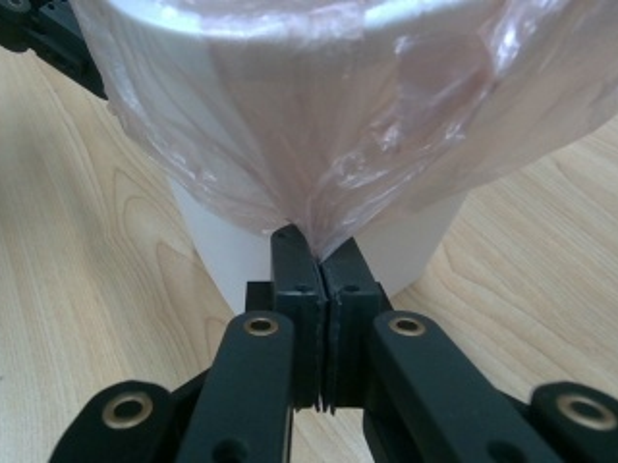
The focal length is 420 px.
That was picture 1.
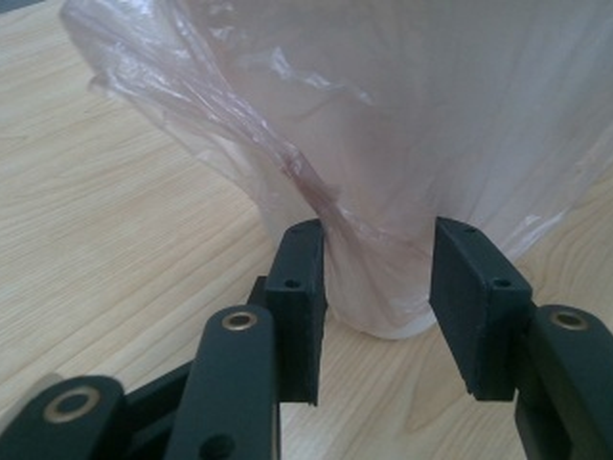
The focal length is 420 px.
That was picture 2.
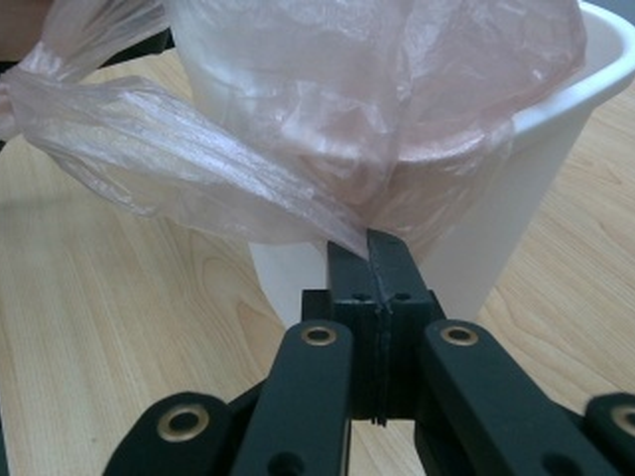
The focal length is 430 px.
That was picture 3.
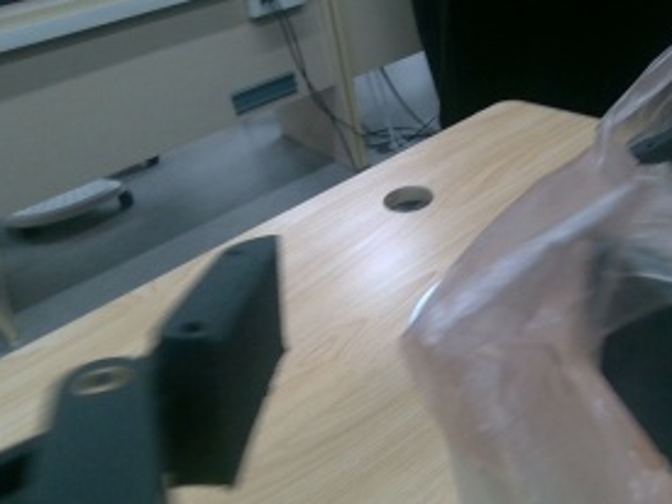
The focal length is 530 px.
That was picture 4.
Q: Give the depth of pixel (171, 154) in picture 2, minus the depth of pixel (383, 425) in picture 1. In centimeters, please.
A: 19.4 cm
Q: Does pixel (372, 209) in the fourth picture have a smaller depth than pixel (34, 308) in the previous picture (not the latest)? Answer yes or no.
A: no
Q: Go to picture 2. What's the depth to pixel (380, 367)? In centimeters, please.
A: 17.4 cm
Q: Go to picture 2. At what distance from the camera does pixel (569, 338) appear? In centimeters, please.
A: 5.9 cm
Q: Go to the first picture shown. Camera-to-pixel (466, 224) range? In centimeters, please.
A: 24.2 cm
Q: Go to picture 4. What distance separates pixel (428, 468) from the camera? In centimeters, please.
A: 28.7 cm
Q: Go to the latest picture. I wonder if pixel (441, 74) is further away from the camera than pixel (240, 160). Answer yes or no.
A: no
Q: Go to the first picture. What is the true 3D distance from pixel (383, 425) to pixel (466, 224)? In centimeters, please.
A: 19.2 cm
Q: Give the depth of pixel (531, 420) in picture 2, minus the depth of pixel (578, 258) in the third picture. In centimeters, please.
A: -20.6 cm
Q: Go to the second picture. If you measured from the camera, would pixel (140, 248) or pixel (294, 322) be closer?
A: pixel (294, 322)
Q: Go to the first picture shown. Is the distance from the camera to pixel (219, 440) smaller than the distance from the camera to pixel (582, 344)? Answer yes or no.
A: yes
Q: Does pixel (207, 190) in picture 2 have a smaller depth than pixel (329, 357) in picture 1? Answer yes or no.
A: no
